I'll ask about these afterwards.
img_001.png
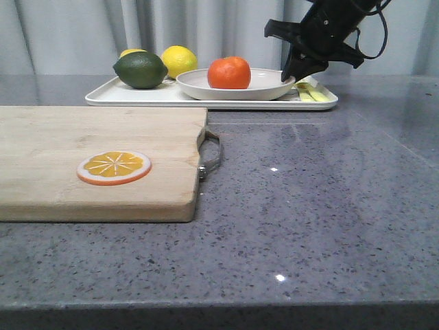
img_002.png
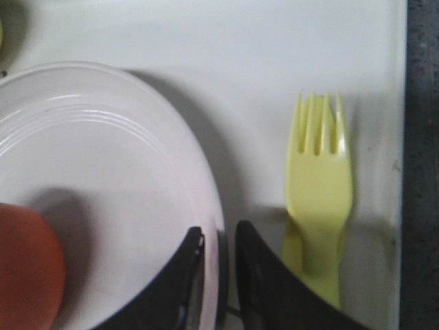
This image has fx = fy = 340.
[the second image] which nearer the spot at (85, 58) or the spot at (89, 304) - the spot at (89, 304)
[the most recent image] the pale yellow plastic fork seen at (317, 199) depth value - 0.13 metres
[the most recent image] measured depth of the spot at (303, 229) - 0.12 metres
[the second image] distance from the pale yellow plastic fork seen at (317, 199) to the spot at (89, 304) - 0.11 metres
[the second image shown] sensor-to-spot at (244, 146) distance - 0.15 metres
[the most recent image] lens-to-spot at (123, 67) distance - 0.19 metres
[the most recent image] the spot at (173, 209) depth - 0.15 metres
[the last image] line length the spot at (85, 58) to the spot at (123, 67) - 0.03 metres
